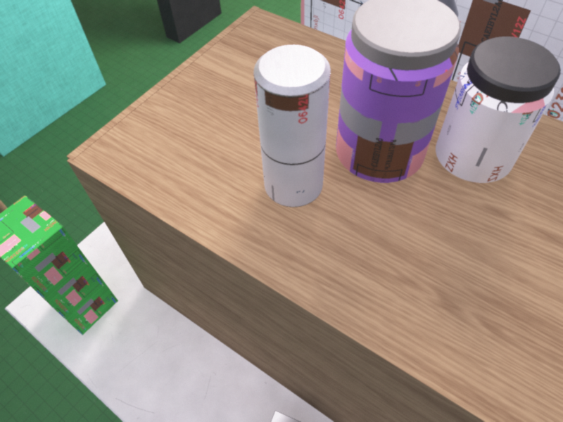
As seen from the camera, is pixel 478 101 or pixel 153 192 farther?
pixel 153 192

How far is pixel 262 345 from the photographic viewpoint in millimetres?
515

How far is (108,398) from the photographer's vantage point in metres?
0.596

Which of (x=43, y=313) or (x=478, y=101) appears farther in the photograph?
(x=43, y=313)

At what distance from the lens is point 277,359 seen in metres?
0.518

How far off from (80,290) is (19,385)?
105.3cm

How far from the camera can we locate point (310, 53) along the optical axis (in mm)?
327

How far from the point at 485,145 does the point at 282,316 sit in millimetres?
221

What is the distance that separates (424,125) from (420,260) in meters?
0.109

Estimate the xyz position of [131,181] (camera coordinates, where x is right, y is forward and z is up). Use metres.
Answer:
(-0.141, 0.439, 0.028)

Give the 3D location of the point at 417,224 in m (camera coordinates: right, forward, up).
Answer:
(0.117, 0.402, -0.012)

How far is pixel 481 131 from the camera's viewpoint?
0.374 m

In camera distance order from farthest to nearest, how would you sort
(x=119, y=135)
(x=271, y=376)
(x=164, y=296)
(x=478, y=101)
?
(x=164, y=296)
(x=271, y=376)
(x=119, y=135)
(x=478, y=101)

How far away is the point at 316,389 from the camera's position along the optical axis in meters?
0.514

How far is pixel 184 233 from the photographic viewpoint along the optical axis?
1.325 ft

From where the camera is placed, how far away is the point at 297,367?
1.621ft

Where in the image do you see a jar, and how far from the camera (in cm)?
(394, 86), 33.4 cm

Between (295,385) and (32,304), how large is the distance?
40.0 cm
